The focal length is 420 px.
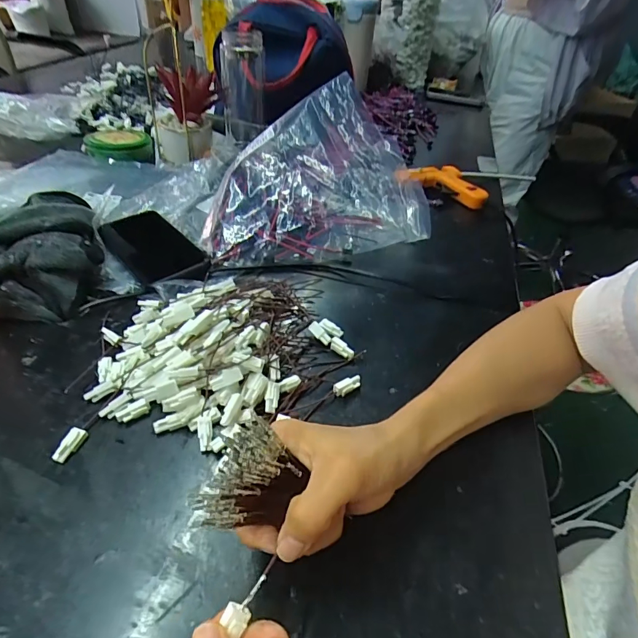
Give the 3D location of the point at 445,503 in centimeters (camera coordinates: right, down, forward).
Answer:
(9.1, 13.2, 29.9)

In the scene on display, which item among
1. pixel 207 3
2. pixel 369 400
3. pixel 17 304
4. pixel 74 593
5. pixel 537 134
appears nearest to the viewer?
pixel 74 593

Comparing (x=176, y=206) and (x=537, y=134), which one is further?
(x=537, y=134)

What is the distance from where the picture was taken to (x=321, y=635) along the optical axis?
23.5 centimetres

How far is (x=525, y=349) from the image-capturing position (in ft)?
1.089

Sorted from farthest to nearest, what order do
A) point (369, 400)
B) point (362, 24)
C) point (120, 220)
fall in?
point (362, 24), point (120, 220), point (369, 400)

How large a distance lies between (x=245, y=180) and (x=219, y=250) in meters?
0.097

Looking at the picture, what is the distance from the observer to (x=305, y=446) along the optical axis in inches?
9.48

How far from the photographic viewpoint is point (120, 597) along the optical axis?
0.796ft

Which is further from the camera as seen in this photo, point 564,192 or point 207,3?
point 564,192

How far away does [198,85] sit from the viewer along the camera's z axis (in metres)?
0.647

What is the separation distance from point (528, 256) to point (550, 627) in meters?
1.740

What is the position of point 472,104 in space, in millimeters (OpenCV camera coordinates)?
(421, -590, 1148)

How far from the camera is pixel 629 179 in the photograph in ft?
4.693

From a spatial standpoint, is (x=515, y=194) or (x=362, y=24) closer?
(x=362, y=24)

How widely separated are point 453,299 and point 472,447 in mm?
197

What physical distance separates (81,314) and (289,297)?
8.18 inches

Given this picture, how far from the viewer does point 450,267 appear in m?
0.520

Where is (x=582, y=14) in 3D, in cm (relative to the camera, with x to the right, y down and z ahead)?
(69.2, -80.0, 109.9)

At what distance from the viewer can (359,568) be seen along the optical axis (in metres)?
0.265

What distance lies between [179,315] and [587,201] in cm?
156.2

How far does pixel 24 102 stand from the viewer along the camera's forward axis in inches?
28.49

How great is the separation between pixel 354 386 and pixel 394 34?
1.075 metres
